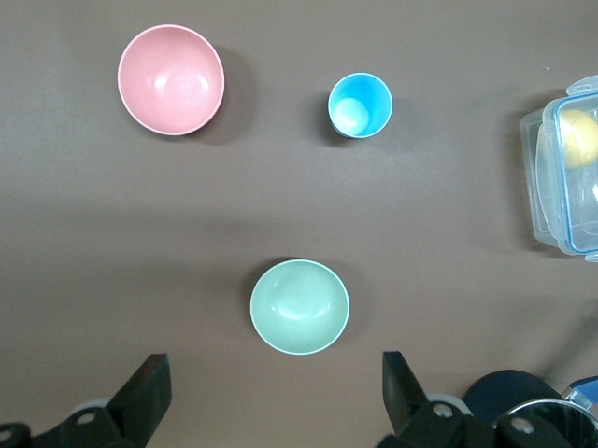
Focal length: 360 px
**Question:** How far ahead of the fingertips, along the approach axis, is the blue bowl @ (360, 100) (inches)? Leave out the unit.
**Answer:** 14.1

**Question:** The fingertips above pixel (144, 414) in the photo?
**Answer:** yes

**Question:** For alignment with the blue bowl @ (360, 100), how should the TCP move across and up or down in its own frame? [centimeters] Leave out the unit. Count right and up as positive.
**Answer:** 9.5, 19.3

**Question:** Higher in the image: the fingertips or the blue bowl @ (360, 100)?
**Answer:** the blue bowl @ (360, 100)

